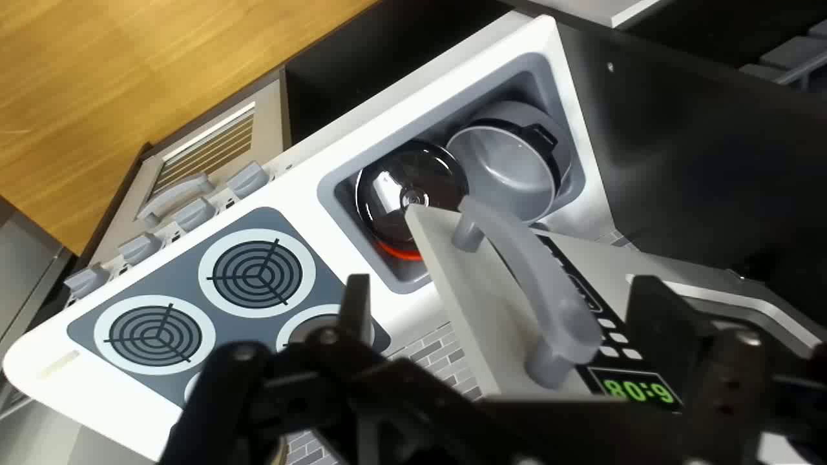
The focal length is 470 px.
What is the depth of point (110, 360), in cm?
51.4
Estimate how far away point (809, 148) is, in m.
0.25
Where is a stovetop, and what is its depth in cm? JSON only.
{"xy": [248, 288], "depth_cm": 50.8}
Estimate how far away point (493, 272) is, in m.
0.20
